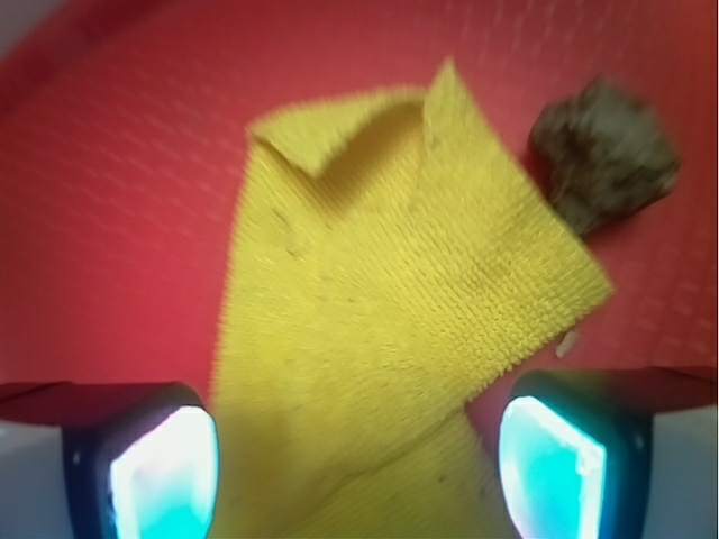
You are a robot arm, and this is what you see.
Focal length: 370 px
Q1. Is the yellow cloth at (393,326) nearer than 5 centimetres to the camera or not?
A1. No.

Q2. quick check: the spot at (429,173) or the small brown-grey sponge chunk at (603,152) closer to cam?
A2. small brown-grey sponge chunk at (603,152)

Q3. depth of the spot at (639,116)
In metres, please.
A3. 0.080

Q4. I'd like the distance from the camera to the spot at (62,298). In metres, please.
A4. 0.136

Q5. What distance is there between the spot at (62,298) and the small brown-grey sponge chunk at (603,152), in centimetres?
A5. 18.0

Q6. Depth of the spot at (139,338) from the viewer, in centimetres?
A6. 12.7

